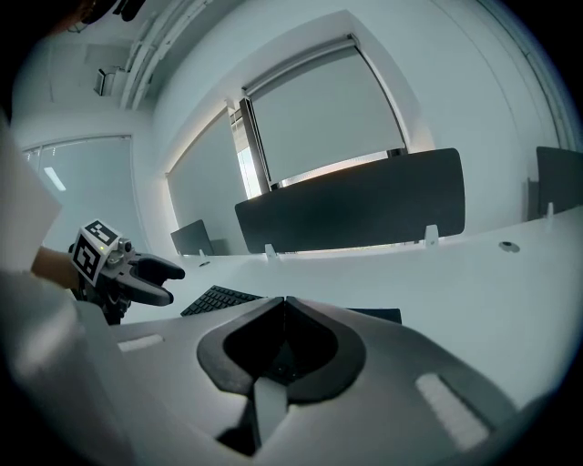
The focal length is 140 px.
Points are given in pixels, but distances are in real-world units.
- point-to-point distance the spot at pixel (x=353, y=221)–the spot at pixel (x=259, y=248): 39 cm.
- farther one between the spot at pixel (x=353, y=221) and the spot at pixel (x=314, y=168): The spot at pixel (x=314, y=168).
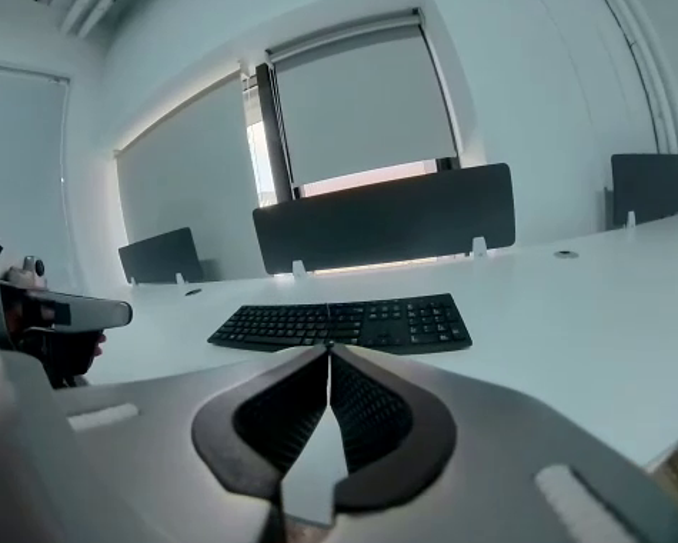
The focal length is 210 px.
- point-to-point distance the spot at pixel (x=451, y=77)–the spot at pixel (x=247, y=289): 102 cm.
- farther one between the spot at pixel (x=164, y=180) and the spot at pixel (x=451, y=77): The spot at pixel (x=164, y=180).
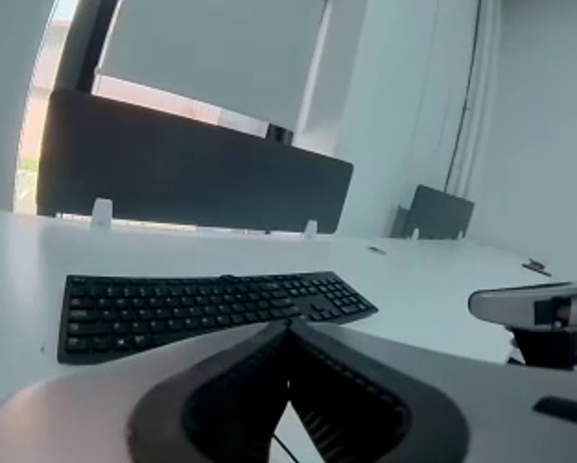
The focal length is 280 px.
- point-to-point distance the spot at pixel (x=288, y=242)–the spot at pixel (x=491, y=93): 172 cm.
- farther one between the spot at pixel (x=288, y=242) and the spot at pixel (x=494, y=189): The spot at pixel (x=494, y=189).
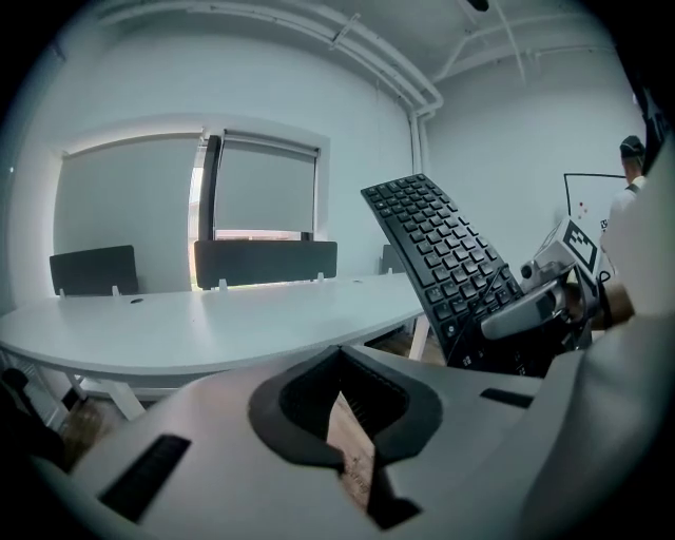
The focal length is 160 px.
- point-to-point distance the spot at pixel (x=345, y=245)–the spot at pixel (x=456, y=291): 101 cm.
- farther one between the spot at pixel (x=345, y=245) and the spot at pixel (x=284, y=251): The spot at pixel (x=345, y=245).
